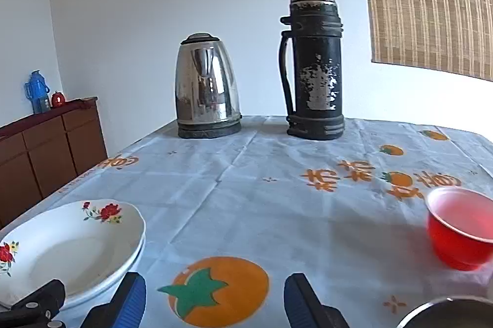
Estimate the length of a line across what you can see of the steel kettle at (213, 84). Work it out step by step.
Real size ≈ 14.2 cm
Edges: (175, 88), (235, 82)
Size in pixels = √((235 − 175)² + (88 − 82)²) = 60 px
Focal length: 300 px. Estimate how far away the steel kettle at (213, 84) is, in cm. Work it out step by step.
Depth = focal length × real size / size in pixels = 300 × 14.2 / 60 = 71.0 cm
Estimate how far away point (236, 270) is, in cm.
28.3
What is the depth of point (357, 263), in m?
0.27
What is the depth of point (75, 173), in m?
2.29
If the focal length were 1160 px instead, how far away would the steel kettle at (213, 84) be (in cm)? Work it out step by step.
Depth = focal length × real size / size in pixels = 1160 × 14.2 / 60 = 274.5 cm
